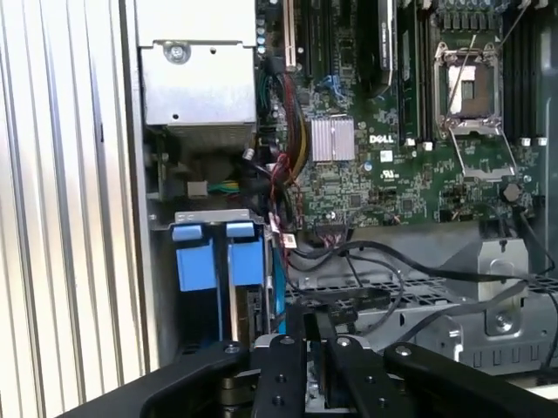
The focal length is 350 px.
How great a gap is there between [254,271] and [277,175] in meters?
0.104

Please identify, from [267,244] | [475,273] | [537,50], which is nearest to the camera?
[267,244]

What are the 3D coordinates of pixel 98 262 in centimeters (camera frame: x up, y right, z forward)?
(-5.0, -18.3, 34.8)

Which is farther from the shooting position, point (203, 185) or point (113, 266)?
point (113, 266)

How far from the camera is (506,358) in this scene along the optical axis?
0.305 metres

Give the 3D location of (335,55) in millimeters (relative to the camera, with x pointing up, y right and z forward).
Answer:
(160, 57, 346)

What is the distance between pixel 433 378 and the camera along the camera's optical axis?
0.088 metres

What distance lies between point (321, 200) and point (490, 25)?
262 millimetres

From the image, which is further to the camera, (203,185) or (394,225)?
(394,225)

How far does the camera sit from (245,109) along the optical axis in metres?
0.199

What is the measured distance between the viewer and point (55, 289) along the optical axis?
0.342 meters

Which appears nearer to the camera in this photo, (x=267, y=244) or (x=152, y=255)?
(x=152, y=255)

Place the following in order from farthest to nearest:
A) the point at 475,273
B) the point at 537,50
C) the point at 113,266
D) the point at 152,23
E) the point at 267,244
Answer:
1. the point at 537,50
2. the point at 113,266
3. the point at 475,273
4. the point at 267,244
5. the point at 152,23

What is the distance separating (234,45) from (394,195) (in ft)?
0.784

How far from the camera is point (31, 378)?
34.3 centimetres

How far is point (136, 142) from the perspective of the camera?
0.615 feet

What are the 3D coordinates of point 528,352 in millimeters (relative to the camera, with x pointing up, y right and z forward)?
(-125, 225, 307)

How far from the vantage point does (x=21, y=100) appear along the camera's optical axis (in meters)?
0.328

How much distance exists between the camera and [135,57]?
18.6 centimetres

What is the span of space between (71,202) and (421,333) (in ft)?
1.136

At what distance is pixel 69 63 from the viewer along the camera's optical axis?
33.5 centimetres

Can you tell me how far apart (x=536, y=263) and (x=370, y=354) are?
0.392 metres

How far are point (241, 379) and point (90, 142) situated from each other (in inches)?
12.73
